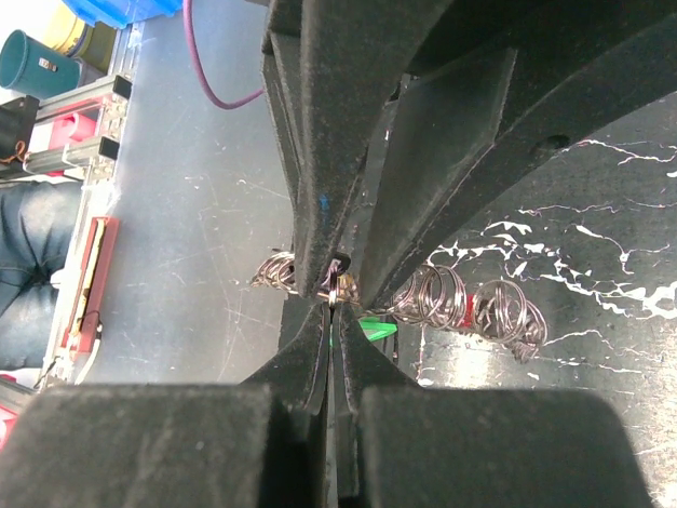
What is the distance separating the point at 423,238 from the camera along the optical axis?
114mm

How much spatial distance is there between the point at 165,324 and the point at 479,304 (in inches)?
18.98

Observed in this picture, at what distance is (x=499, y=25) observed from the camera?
0.270 ft

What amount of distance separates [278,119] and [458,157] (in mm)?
63

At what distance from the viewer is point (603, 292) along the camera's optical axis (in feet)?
1.010

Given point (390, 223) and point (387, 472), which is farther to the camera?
point (390, 223)

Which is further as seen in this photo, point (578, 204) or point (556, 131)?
point (578, 204)

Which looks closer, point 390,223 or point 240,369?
point 390,223

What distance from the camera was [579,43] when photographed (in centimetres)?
6.9

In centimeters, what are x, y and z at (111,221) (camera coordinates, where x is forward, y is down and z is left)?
(63.6, -5.0, 34.3)

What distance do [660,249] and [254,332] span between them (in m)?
0.372

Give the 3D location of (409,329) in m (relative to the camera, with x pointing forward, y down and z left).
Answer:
(0.380, 0.067, -0.064)

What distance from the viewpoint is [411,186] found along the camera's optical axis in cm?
11.5

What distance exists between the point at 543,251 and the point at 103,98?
2.392ft

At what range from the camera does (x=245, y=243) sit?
0.498 metres

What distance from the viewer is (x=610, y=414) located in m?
0.032

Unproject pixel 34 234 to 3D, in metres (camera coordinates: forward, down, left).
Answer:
(0.810, -0.039, 0.590)

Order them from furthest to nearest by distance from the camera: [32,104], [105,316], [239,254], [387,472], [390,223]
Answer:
[32,104], [105,316], [239,254], [390,223], [387,472]

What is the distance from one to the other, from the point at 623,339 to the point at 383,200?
261 millimetres

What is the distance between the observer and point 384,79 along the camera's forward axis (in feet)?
0.235

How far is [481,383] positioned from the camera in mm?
337

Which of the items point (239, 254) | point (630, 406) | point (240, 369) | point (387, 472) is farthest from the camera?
point (239, 254)

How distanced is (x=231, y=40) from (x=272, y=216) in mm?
289
